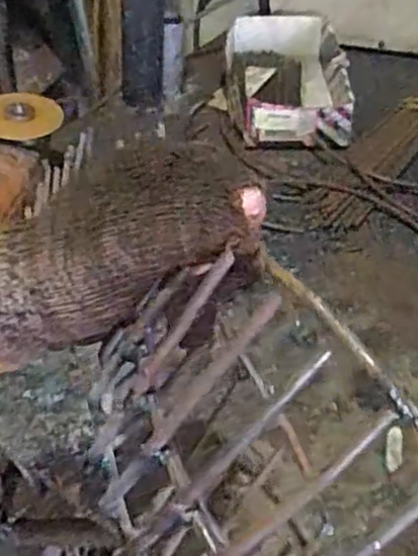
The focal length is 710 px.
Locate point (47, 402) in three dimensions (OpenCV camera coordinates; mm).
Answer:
(-125, 95, 570)

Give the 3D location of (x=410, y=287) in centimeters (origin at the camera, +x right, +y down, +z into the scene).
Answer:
(19.1, 0.8, 67.6)

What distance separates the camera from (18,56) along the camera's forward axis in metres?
1.52

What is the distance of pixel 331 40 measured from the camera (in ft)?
3.13

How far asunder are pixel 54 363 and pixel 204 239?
37.8 cm

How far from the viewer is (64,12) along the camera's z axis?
4.579 feet

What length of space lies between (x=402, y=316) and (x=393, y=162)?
22.5 cm

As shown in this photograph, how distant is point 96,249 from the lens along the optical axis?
0.860 ft

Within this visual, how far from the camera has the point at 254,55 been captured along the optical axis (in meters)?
0.96

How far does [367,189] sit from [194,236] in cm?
54.6

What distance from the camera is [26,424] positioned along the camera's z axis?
1.807 ft

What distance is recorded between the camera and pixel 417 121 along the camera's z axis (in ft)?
2.76

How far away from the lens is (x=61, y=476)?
528 millimetres

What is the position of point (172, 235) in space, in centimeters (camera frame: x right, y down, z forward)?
(-1.2, -1.5, 24.7)

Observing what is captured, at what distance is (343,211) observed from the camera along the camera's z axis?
0.74 metres

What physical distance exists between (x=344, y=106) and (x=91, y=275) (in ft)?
1.91
